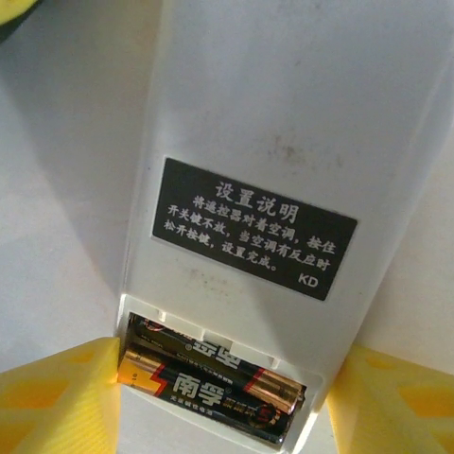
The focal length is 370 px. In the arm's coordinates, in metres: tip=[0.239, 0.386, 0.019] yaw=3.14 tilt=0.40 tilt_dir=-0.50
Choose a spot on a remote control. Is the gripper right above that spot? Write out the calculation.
Remote control: pixel (303, 142)
Spot straight below the gripper: (230, 359)
Error right in the image: about 0.017 m
Error up in the image: about 0.055 m
Image right, in the arm's axes = (cos(yaw), sin(yaw)) = (cos(3.14), sin(3.14)) = (-1.000, 0.002)
Image up, in the arm's axes = (-sin(yaw), cos(yaw)) = (-0.002, -1.000)
Move = error right * image right + error up * image up = 0.017 * (-1.000, 0.002) + 0.055 * (-0.002, -1.000) = (-0.017, -0.055) m
Target = tip + move = (0.239, 0.386) + (-0.017, -0.055) = (0.222, 0.331) m
Length of the move = sqrt((-0.017)^2 + (-0.055)^2) = 0.058 m
Lined up (within 0.02 m)? 0.058 >= 0.02, so no
